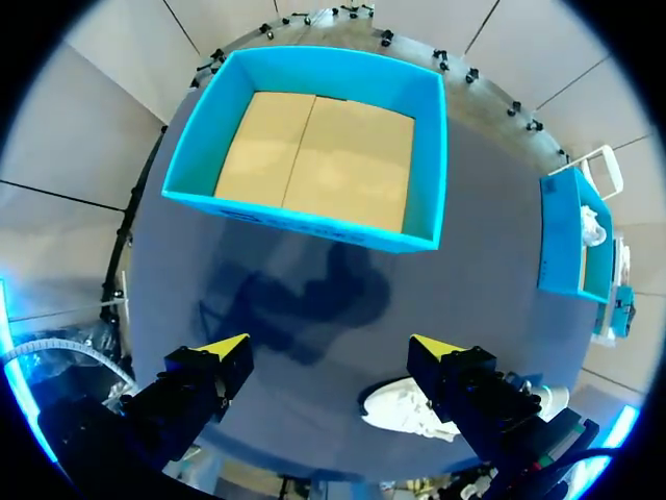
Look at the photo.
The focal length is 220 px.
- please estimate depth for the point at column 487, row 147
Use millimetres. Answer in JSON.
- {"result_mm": 374}
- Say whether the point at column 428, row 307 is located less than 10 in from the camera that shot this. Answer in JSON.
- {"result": false}
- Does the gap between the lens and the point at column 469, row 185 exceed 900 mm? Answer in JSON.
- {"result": false}
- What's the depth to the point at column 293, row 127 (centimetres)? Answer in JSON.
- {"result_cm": 37.2}
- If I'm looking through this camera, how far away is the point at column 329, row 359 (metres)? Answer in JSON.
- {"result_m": 0.369}
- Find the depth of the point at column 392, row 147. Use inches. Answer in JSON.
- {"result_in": 14.5}
